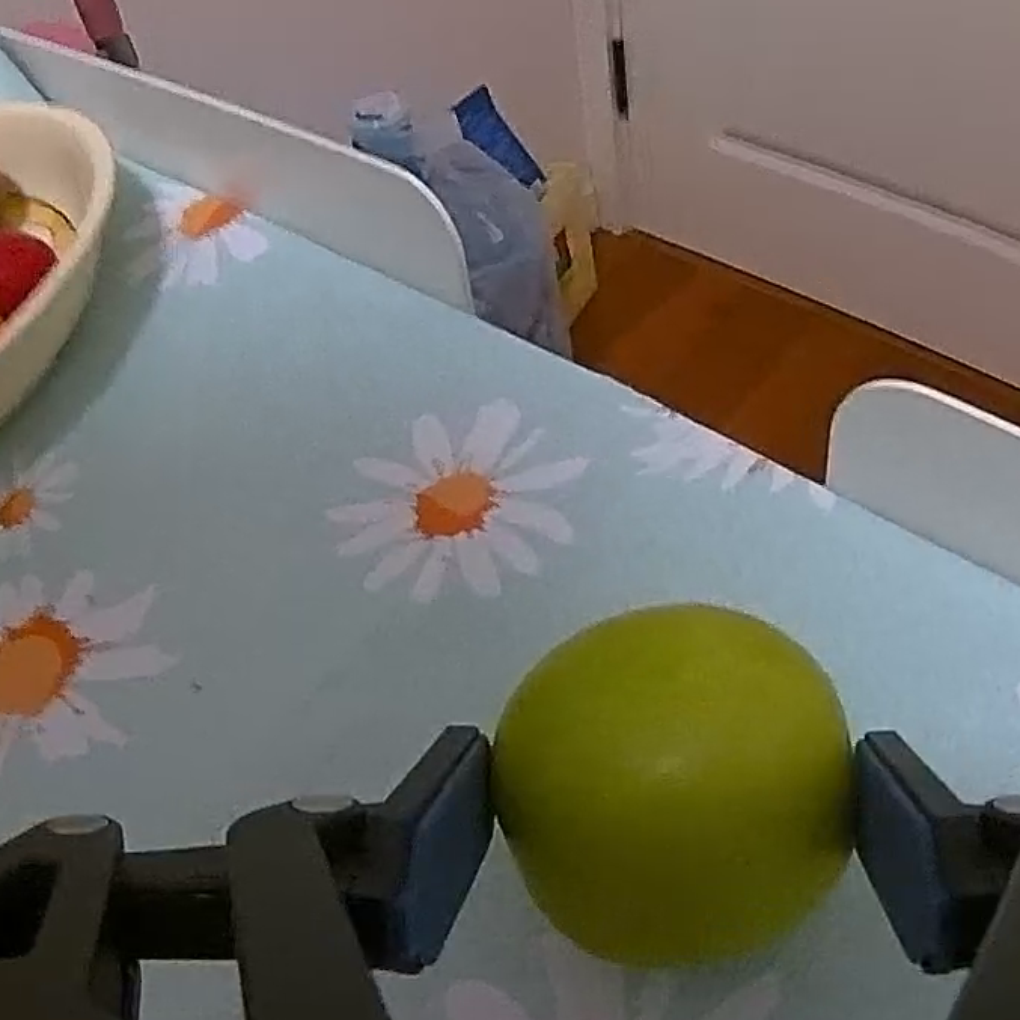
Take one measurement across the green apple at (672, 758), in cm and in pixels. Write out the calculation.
Actual span: about 4.7 cm
Opposite edges: (672, 604), (672, 969)
Apparent span = 969 - 604 = 365 px
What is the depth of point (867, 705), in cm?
19.9
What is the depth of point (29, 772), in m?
0.20
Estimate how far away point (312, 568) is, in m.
0.23
